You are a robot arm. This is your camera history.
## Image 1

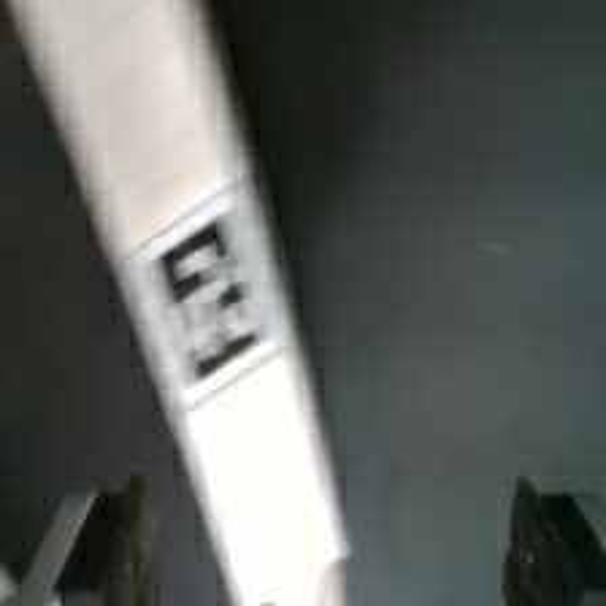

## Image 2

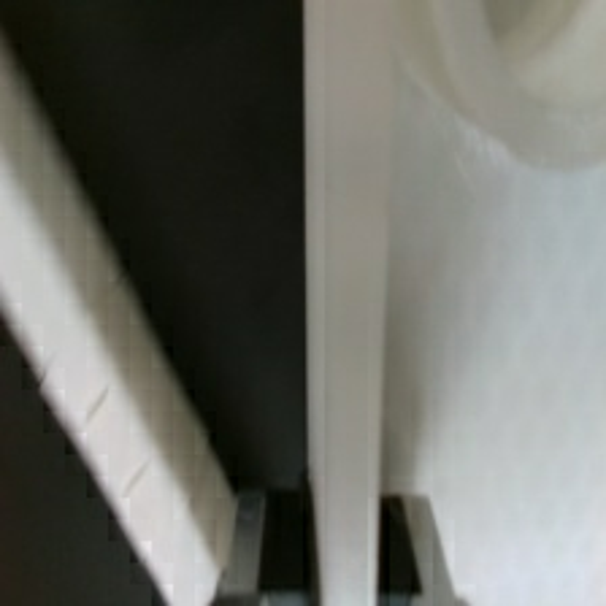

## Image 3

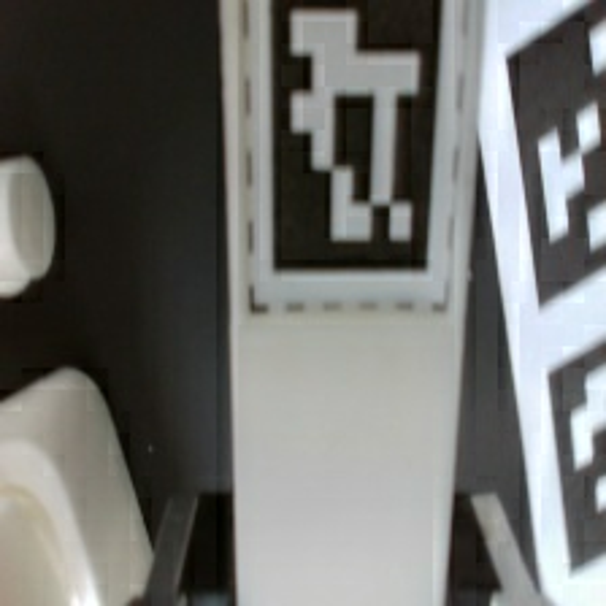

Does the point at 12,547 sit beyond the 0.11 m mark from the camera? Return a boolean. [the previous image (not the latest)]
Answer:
true
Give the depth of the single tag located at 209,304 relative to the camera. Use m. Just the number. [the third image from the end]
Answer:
0.103
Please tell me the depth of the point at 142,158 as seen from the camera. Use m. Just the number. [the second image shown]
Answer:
0.154
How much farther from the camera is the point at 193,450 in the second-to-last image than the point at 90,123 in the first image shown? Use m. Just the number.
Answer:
0.040
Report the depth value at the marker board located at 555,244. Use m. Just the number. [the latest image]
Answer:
0.139
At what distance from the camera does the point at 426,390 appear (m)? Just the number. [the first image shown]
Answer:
0.144
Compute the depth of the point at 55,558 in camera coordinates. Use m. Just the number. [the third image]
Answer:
0.131
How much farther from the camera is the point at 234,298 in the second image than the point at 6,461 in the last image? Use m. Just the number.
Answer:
0.033
